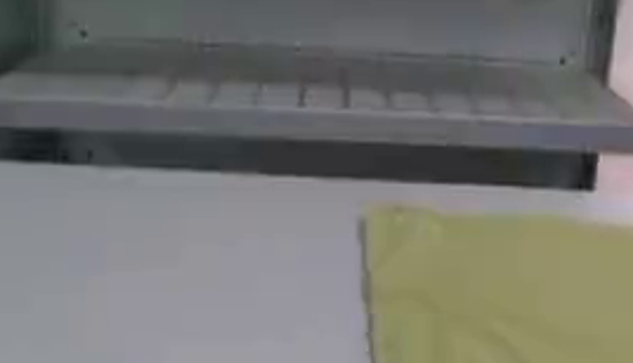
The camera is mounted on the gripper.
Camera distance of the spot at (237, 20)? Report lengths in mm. 1289
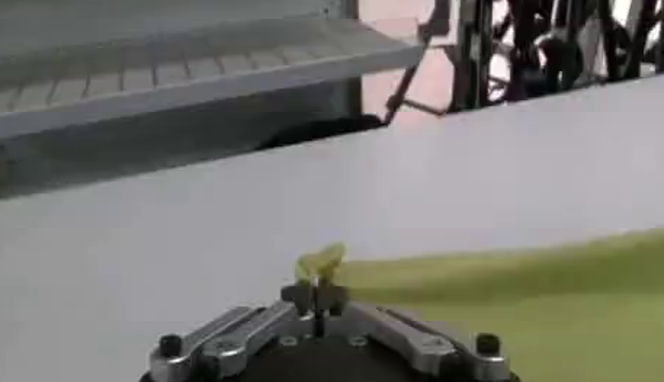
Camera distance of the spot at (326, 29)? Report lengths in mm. 1039
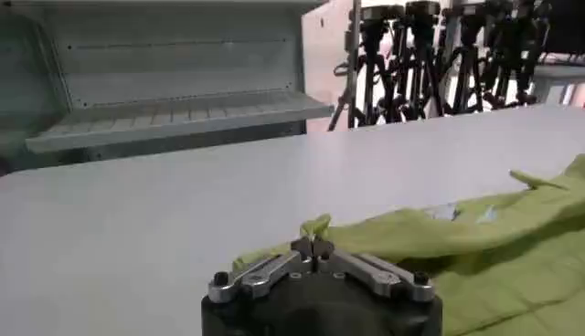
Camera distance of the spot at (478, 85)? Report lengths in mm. 1433
